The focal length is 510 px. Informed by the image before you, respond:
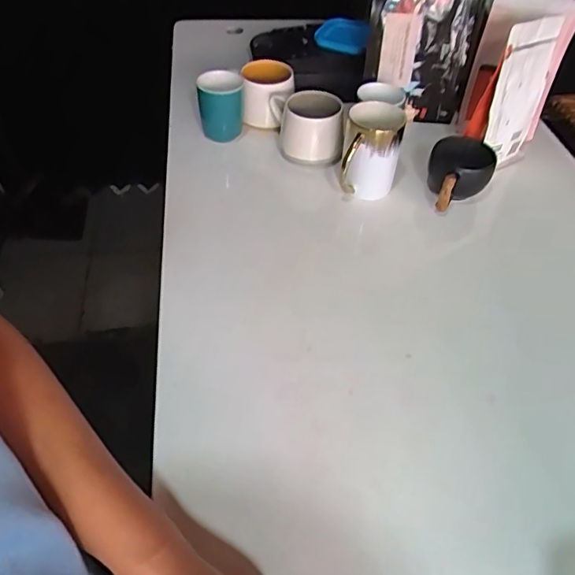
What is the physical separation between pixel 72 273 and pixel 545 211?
1643mm

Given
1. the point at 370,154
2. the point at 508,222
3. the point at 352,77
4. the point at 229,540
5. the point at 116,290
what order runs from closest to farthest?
the point at 229,540, the point at 370,154, the point at 508,222, the point at 352,77, the point at 116,290

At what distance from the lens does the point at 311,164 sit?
0.712m

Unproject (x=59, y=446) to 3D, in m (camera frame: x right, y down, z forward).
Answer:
(-0.141, 0.098, 0.318)

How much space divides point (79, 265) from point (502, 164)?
1569mm

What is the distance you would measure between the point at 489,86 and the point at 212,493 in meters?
0.595

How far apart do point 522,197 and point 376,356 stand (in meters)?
0.346

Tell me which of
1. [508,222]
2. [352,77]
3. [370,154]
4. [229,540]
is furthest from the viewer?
[352,77]

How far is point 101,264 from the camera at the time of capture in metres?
1.854

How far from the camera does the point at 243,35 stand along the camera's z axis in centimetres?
100.7

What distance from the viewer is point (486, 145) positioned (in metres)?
0.677

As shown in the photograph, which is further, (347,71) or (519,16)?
(347,71)

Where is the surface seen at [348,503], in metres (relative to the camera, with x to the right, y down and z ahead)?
(0.050, 0.176, 0.419)

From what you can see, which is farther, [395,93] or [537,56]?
[395,93]

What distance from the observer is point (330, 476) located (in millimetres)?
431

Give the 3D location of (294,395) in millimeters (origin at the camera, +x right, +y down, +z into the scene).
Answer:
(7, 99, 472)

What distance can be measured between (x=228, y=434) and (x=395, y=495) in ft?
0.490

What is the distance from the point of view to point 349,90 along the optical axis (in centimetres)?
80.3

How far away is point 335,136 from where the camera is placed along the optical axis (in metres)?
0.704

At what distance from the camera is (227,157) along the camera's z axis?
79.2cm

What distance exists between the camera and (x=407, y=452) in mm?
452

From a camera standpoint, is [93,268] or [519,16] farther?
[93,268]

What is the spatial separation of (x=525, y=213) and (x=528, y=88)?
6.45 inches
